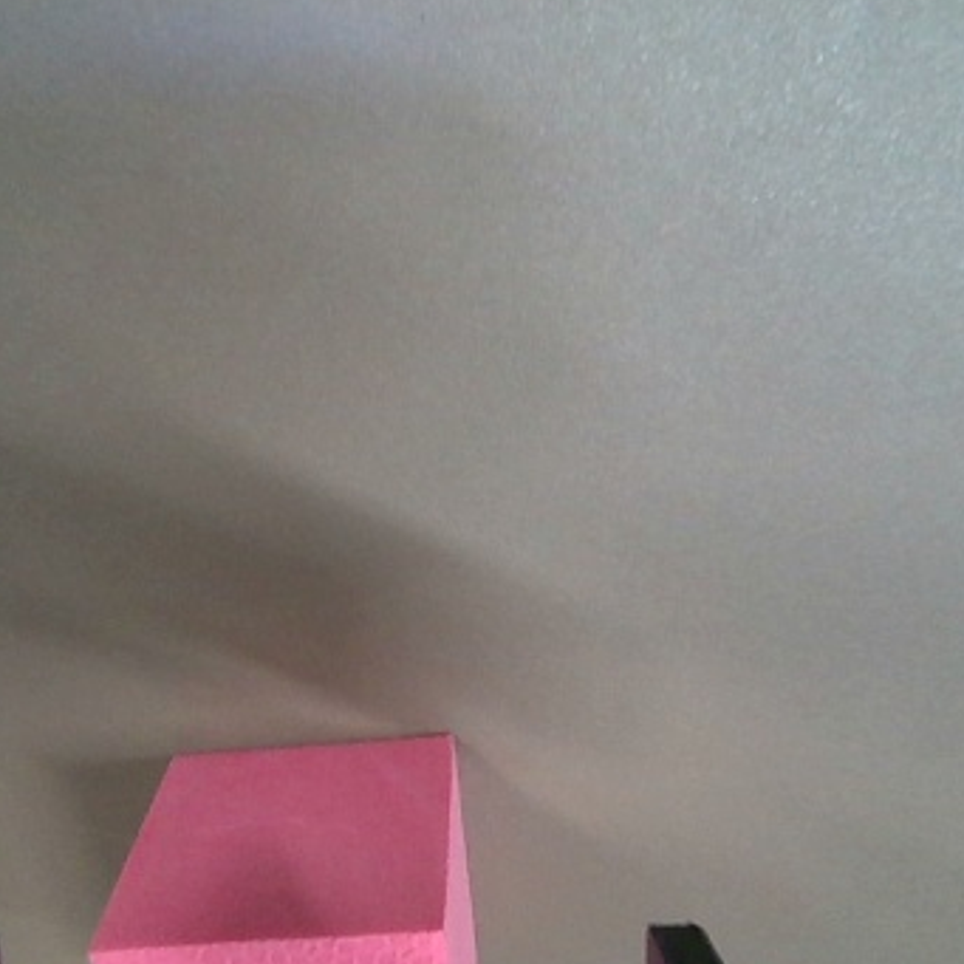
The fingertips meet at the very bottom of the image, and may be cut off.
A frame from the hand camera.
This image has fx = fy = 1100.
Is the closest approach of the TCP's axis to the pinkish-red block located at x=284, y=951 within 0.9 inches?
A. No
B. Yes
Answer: B
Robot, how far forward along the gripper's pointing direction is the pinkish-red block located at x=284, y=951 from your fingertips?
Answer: 1.1 centimetres.
